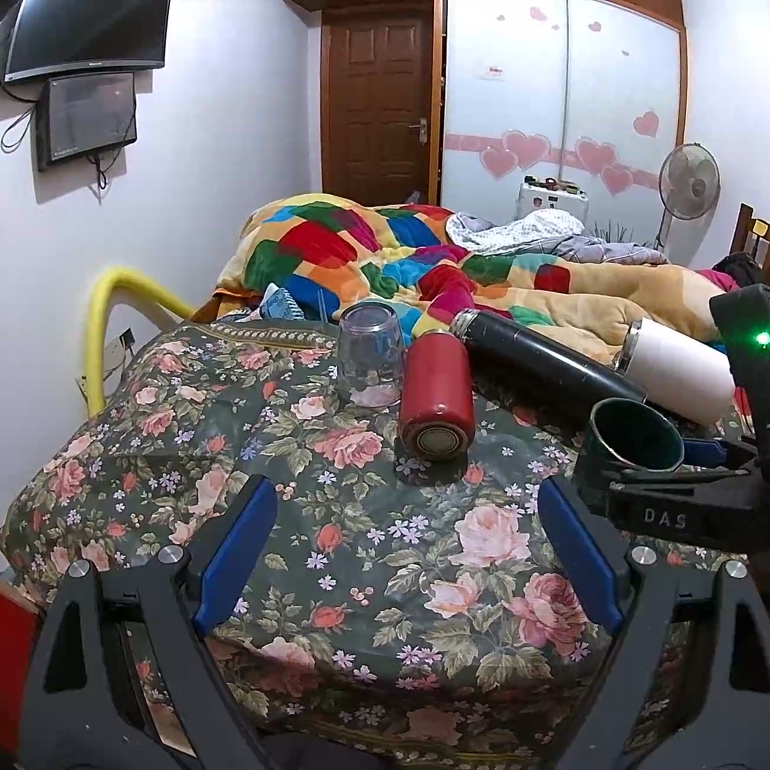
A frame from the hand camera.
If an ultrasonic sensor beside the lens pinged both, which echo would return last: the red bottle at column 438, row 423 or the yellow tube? The yellow tube.
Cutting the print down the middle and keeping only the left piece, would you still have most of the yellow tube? Yes.
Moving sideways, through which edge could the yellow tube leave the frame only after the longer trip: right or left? Right.
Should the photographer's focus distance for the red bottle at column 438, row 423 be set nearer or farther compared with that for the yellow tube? Nearer.
